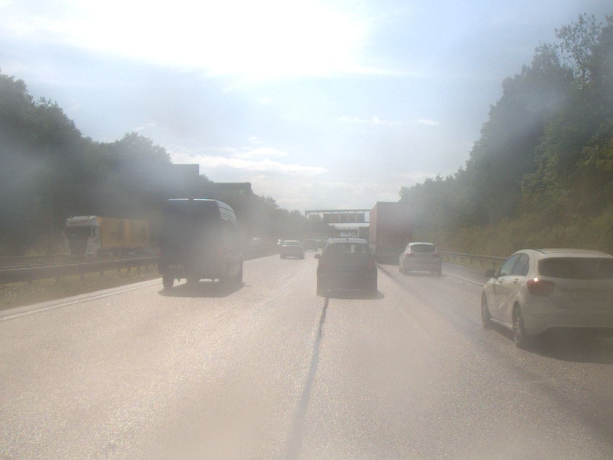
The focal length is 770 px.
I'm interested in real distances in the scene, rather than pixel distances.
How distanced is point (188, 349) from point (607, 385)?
5.67 meters

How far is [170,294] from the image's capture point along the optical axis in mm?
22173

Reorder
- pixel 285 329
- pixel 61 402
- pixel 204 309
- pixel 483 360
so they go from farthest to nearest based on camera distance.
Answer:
pixel 204 309 → pixel 285 329 → pixel 483 360 → pixel 61 402

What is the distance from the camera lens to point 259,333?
42.9 feet

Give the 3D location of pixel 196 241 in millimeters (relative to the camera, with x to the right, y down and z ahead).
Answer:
(-3154, 314, 22524)

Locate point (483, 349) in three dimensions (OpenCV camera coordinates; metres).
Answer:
(2.55, 1.64, 10.97)

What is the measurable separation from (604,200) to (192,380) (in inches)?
1670

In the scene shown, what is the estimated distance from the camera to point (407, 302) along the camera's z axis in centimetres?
1956

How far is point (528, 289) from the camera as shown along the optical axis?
1080cm

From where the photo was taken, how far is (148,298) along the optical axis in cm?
1975

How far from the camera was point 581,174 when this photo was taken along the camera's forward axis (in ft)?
168

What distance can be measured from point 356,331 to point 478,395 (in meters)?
5.65

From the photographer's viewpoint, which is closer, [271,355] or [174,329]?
[271,355]

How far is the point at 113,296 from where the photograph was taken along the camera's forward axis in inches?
847

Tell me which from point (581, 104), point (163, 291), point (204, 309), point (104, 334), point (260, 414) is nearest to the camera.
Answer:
point (260, 414)

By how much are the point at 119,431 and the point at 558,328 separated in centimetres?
627

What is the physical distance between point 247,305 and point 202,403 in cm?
1089

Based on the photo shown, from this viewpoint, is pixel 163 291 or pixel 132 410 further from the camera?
pixel 163 291

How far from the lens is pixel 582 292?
10.3m

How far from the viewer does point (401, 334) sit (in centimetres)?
1263

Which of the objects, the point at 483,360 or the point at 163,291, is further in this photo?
the point at 163,291

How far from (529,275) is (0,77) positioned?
79.8 m

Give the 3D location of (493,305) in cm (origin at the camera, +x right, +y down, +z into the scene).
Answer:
(329, 126, 1343)
